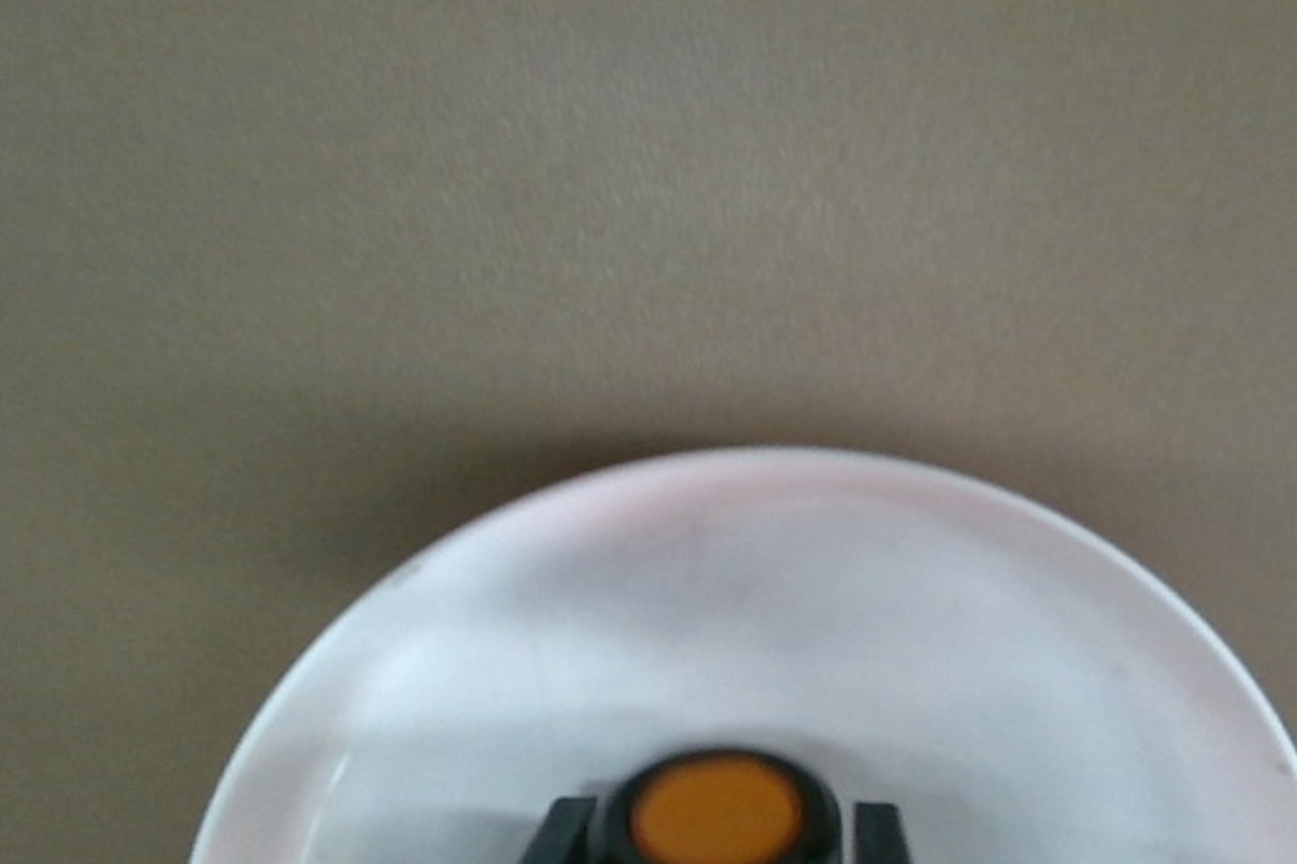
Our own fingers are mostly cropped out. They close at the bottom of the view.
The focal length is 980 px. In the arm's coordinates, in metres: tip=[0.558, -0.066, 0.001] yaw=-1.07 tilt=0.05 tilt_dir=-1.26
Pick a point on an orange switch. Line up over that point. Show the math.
Orange switch: at (716, 819)
Spot straight below the gripper: (730, 860)
Offset right in the picture ≈ -0.001 m
Offset up in the picture ≈ 0.017 m
Picture right, in the arm's axes = (cos(yaw), sin(yaw)) = (cos(-1.07), sin(-1.07)) = (0.480, -0.877)
Picture up, in the arm's axes = (-sin(yaw), cos(yaw)) = (0.877, 0.480)
Move = offset right · picture right + offset up · picture up = -0.001 · (0.480, -0.877) + 0.017 · (0.877, 0.480) = (0.014, 0.009) m
Target = tip + move = (0.558, -0.066) + (0.014, 0.009) = (0.572, -0.057) m
Length of the move = √(0.014² + 0.009²) = 0.017 m
Already lined up (within 0.02 m)? 0.017 < 0.02, so yes
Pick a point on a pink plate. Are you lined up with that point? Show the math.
Pink plate: at (991, 628)
Spot straight below the gripper: (730, 860)
Offset right in the picture ≈ 0.043 m
Offset up in the picture ≈ 0.039 m
Picture right, in the arm's axes = (cos(yaw), sin(yaw)) = (cos(-1.07), sin(-1.07)) = (0.480, -0.877)
Picture up, in the arm's axes = (-sin(yaw), cos(yaw)) = (0.877, 0.480)
Move = offset right · picture right + offset up · picture up = 0.043 · (0.480, -0.877) + 0.039 · (0.877, 0.480) = (0.055, -0.019) m
Target = tip + move = (0.558, -0.066) + (0.055, -0.019) = (0.613, -0.085) m
Length of the move = √(0.055² + (-0.019)²) = 0.058 m
Lined up (within 0.02 m)? 0.058 ≥ 0.02, so no
